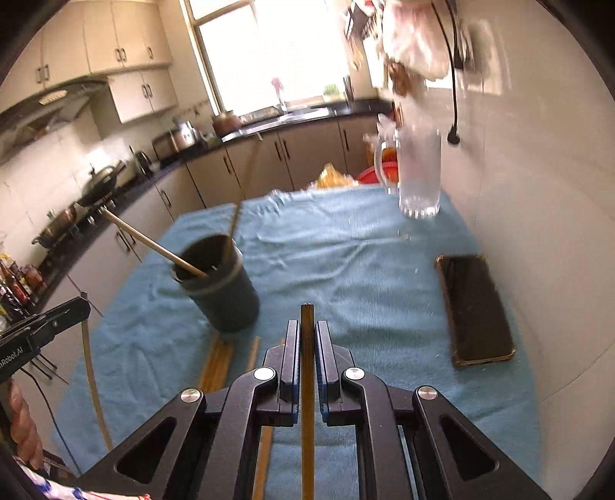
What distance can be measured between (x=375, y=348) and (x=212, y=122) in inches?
77.75

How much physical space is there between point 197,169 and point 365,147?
1.156 metres

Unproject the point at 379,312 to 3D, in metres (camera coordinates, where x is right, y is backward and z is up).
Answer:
(0.089, -0.262, -0.055)

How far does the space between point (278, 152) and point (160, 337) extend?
133.2cm

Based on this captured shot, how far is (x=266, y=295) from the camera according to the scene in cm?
32.5

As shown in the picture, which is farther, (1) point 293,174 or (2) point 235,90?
(2) point 235,90

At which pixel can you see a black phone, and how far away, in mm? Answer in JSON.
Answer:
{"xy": [475, 308], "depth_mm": 218}

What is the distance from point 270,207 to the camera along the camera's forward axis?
52.5 cm

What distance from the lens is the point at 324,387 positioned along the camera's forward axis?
0.073 m

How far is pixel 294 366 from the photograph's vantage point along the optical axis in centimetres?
8.2

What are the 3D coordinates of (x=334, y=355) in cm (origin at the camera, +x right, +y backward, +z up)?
(1.3, -9.4, -3.8)

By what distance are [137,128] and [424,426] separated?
238.9cm

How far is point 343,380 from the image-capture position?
0.252 ft

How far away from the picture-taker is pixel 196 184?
1561mm

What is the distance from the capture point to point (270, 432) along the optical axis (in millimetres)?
184

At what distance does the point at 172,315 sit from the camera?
1.088 feet

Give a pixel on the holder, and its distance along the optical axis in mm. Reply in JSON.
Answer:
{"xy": [221, 287], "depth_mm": 239}

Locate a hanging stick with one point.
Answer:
(92, 381)

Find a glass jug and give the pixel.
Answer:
(417, 173)

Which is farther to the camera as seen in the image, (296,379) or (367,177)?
(367,177)

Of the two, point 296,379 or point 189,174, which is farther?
point 189,174
